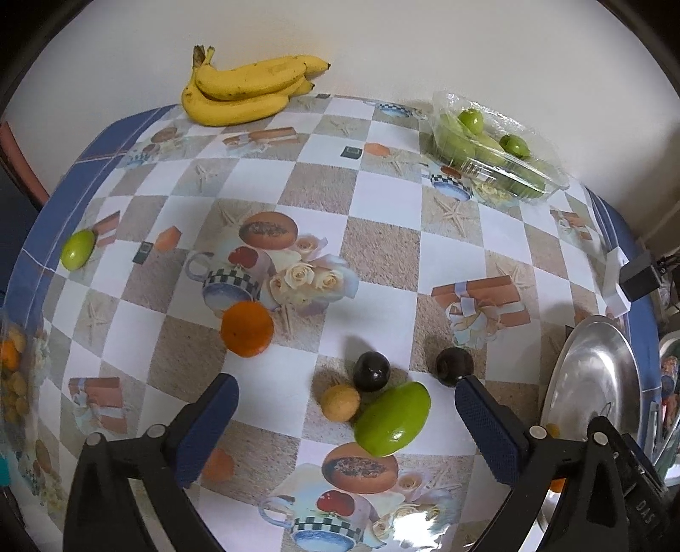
Tell me the distance between the surface at 149,213 and the surface at 268,271. I need it in inches. Leave out the unit.
6.8
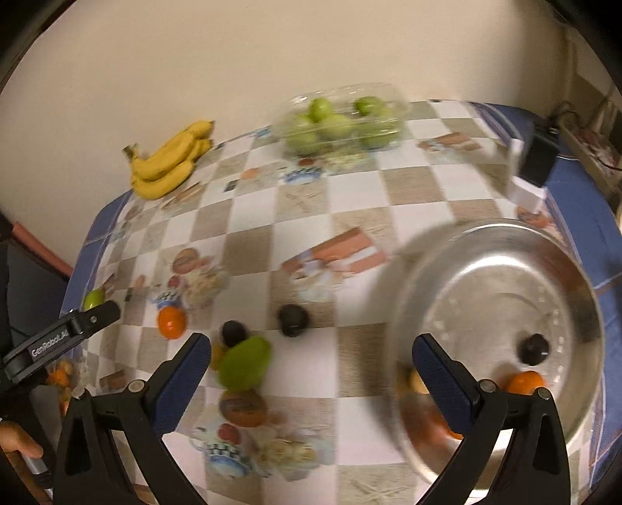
Tell me the distance between the surface at 301,197 and the surface at 447,162. I need it in inches. Leave out the unit.
7.8
